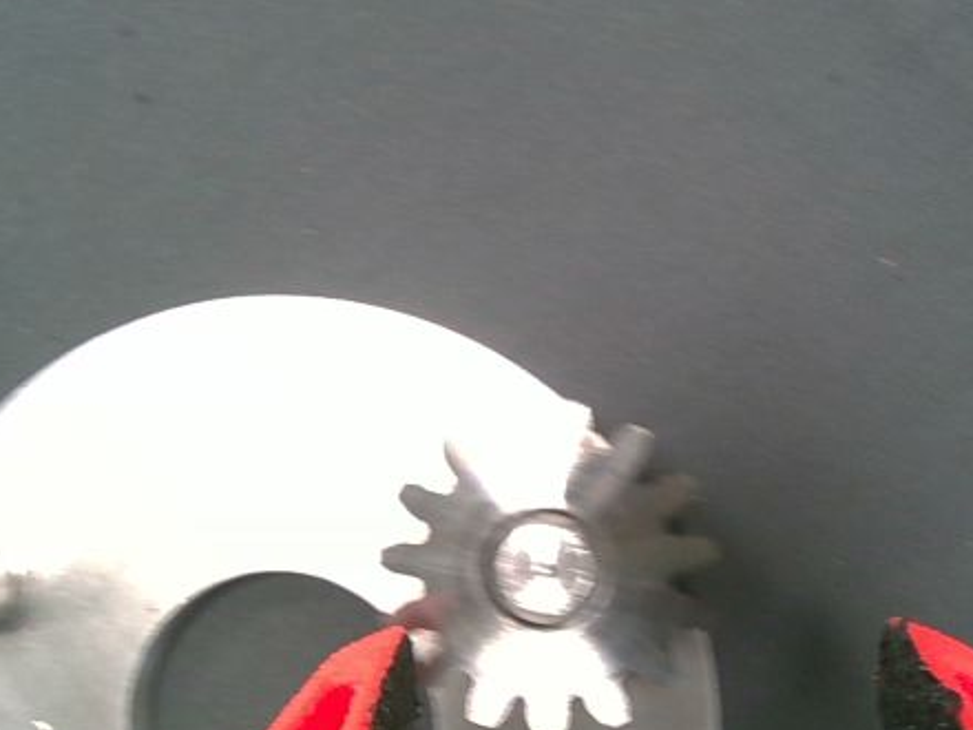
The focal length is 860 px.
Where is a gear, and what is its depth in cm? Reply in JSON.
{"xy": [549, 560], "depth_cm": 9.6}
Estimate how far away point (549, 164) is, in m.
0.14
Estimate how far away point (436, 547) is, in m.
0.10
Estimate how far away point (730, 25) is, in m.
0.14
